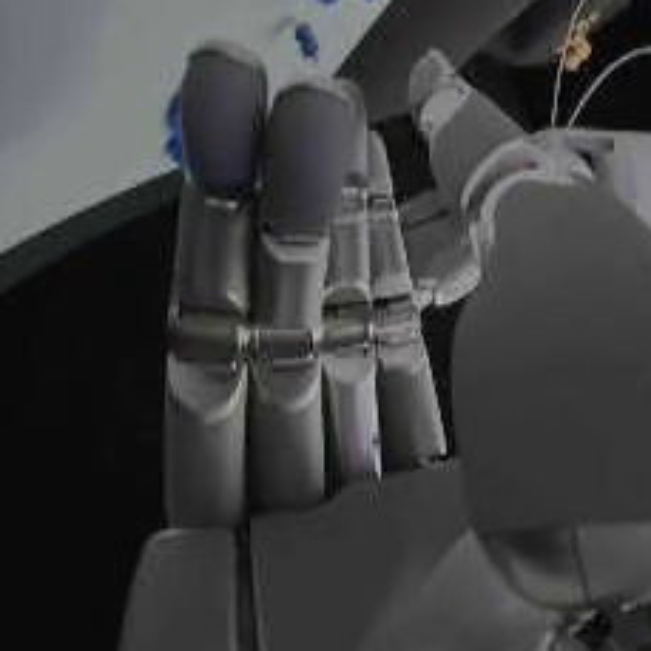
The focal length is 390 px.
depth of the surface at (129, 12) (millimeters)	145
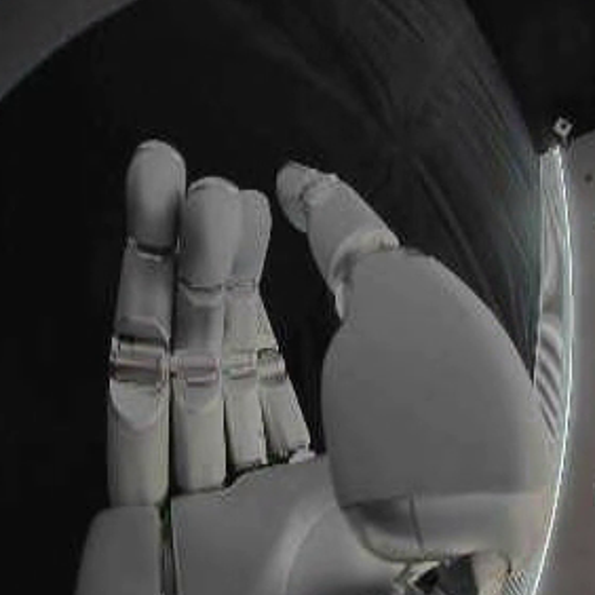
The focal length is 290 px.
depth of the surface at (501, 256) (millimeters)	1271
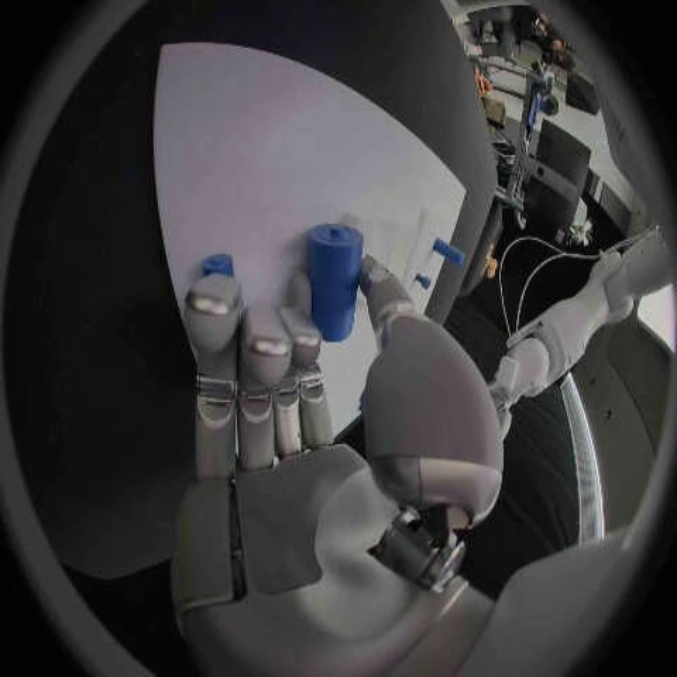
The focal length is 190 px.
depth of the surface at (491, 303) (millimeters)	2168
